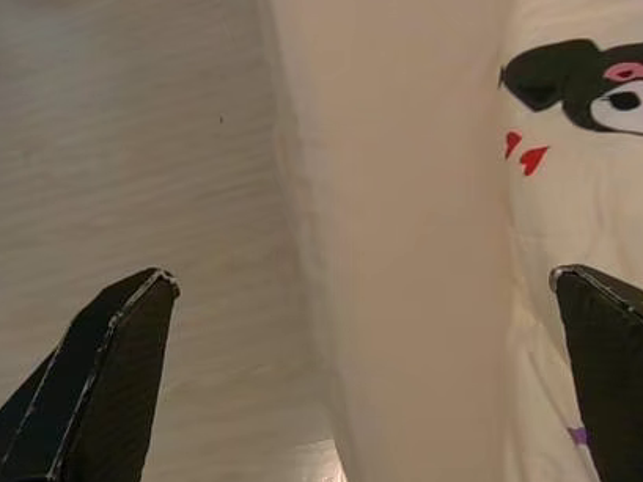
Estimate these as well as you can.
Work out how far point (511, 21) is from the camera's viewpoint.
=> 52.8 centimeters
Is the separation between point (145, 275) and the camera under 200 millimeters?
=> yes
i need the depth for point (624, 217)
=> 35.5 centimeters
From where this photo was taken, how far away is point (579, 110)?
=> 41.6 centimeters
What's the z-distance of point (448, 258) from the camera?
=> 51.0 centimeters
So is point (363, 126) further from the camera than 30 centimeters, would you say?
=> yes
